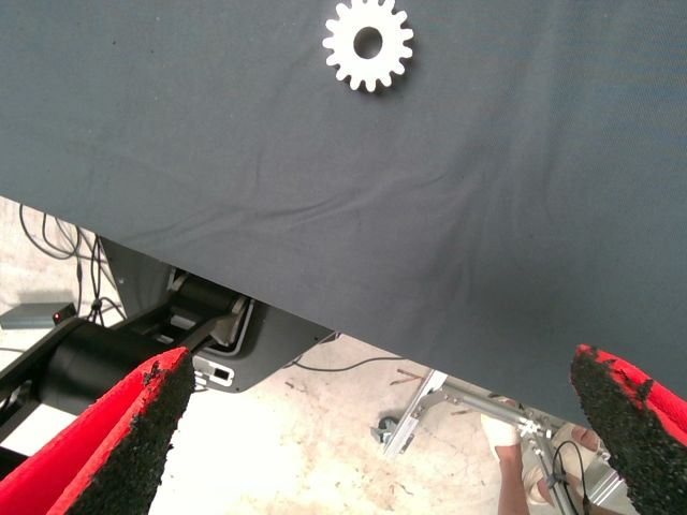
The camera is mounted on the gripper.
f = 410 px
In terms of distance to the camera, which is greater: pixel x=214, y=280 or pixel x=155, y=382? Pixel x=214, y=280.
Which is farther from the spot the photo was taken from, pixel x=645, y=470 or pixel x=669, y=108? Pixel x=669, y=108.
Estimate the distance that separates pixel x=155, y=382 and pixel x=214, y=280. Approximately 23.9 centimeters.
